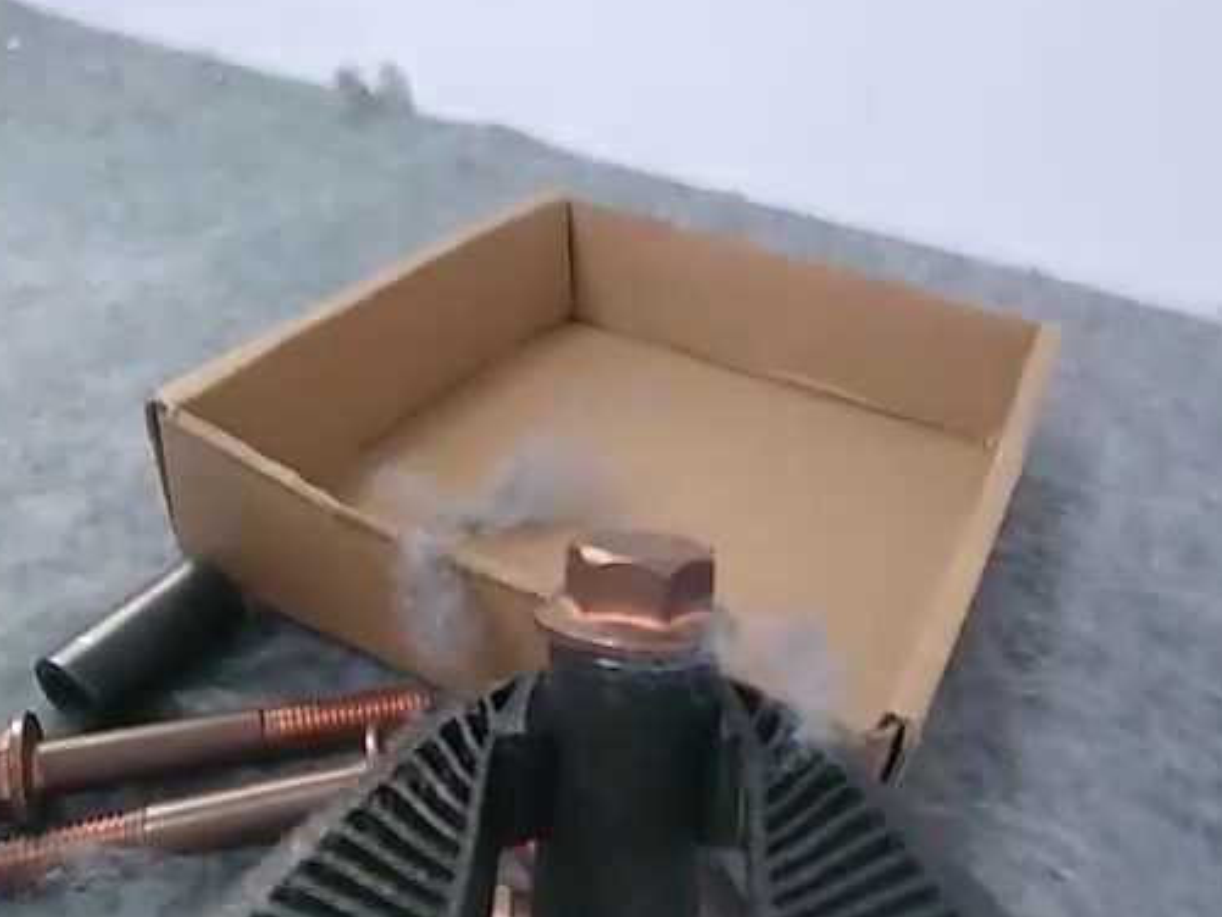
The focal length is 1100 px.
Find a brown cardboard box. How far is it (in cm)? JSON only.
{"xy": [820, 420], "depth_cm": 30.1}
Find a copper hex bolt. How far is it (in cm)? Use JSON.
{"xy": [18, 769], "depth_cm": 17.7}
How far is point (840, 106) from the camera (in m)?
0.411
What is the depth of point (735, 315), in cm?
31.0
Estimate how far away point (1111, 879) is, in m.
0.194
